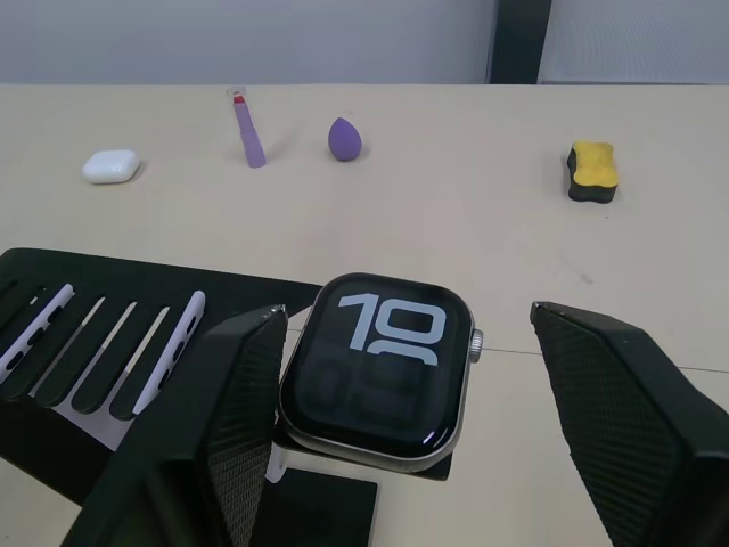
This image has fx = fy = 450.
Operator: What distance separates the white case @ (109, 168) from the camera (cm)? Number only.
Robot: 48.5
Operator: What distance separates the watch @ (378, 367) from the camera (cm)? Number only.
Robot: 9.3
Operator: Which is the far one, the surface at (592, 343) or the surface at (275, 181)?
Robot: surface at (275, 181)
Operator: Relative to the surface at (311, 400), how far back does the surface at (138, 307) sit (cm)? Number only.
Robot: 5.0
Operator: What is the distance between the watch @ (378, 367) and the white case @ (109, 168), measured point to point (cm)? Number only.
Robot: 50.0
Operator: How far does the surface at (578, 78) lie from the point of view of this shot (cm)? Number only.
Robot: 75.5
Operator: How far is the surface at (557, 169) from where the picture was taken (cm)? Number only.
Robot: 44.6
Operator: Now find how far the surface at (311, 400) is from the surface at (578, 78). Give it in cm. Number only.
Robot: 84.2
